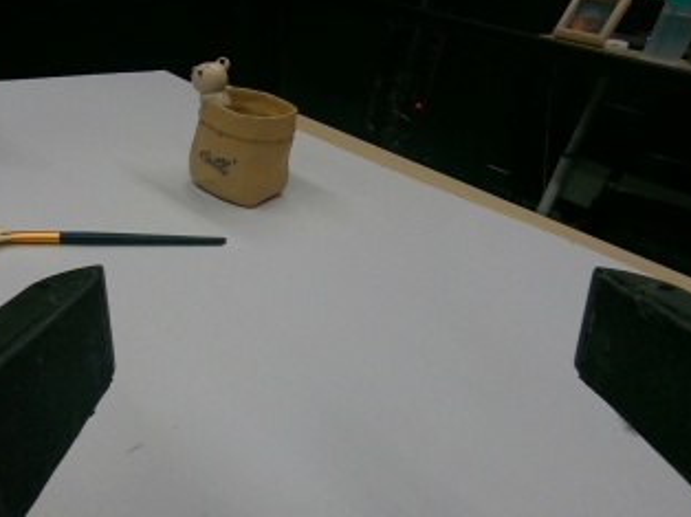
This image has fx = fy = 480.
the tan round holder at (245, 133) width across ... 7.9 centimeters
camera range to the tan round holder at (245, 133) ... 35.9 centimeters
